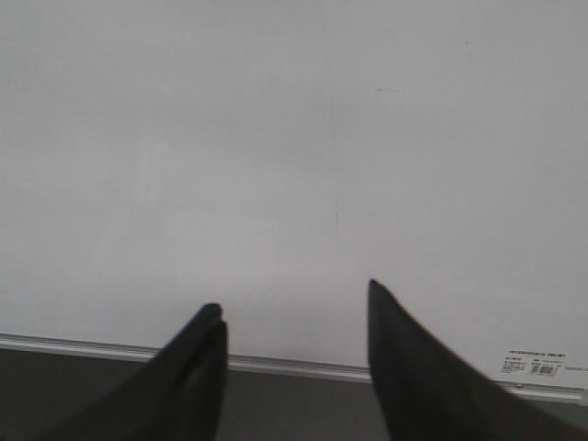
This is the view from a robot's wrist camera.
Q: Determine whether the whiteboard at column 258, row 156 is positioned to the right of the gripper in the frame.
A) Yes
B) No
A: B
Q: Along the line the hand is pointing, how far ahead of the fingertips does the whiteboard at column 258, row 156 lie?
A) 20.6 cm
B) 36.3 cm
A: A
